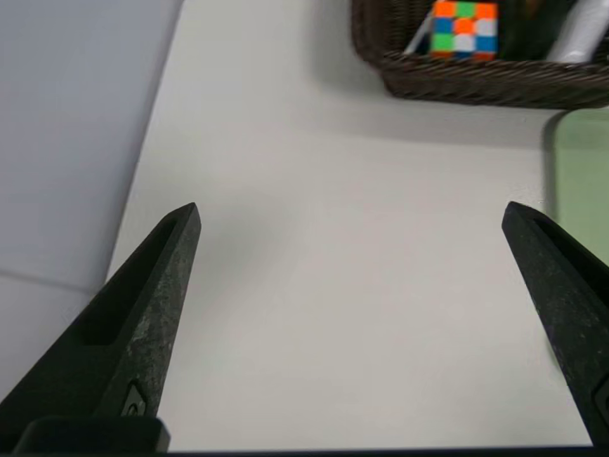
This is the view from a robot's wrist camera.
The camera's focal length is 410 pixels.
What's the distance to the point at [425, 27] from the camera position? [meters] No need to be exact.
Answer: Looks like 0.39 m.
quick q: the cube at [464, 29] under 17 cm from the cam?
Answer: nope
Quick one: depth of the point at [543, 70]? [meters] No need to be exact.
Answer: Looks like 0.32 m.
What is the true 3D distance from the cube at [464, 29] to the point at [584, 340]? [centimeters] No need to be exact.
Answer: About 36 cm.
